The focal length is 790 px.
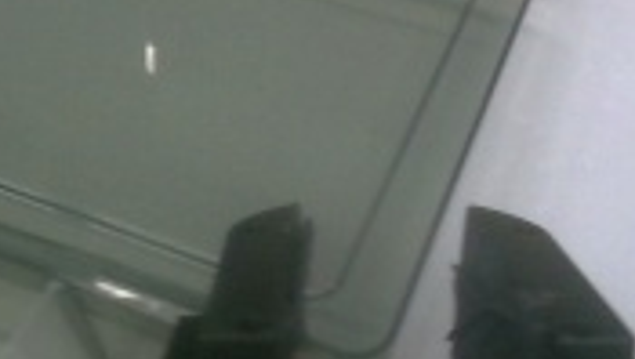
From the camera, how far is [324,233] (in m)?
0.17

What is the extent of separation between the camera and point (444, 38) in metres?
0.21

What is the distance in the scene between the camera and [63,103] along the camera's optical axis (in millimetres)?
197

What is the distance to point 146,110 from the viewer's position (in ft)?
0.64

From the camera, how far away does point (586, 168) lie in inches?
7.33

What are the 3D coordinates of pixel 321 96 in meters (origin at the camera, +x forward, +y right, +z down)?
(0.198, 0.001, -0.020)

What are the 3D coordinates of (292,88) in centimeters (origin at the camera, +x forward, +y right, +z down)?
(20.0, -0.7, -2.2)

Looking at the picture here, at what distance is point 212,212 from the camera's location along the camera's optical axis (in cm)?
17.7

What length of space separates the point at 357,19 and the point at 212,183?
0.212 ft

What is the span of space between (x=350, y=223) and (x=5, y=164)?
0.08 meters

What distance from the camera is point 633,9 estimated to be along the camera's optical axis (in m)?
0.22

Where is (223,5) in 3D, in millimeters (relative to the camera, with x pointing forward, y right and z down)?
(219, -26, -47)

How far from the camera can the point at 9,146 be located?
0.19m

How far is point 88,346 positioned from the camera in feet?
0.39
